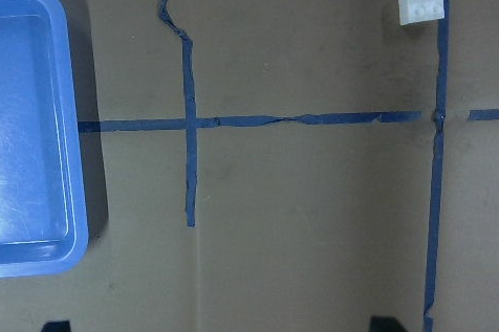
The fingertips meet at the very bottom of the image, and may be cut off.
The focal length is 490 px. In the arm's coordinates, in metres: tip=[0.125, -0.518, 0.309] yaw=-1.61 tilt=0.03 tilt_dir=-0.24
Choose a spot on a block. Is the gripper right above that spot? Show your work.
Block: at (420, 1)
Spot straight below the gripper: (193, 186)
Error right in the picture ~ 0.204 m
Error up in the picture ~ 0.165 m
Picture right, in the arm's axes = (cos(yaw), sin(yaw)) = (cos(-1.61), sin(-1.61)) = (-0.039, -0.999)
Picture up, in the arm's axes = (-sin(yaw), cos(yaw)) = (0.999, -0.039)
Move = error right * picture right + error up * picture up = 0.204 * (-0.039, -0.999) + 0.165 * (0.999, -0.039) = (0.157, -0.210) m
Target = tip + move = (0.125, -0.518) + (0.157, -0.210) = (0.282, -0.728) m
Length of the move = sqrt(0.157**2 + (-0.210)**2) = 0.262 m
Lined up (within 0.02 m)? 0.262 >= 0.02, so no
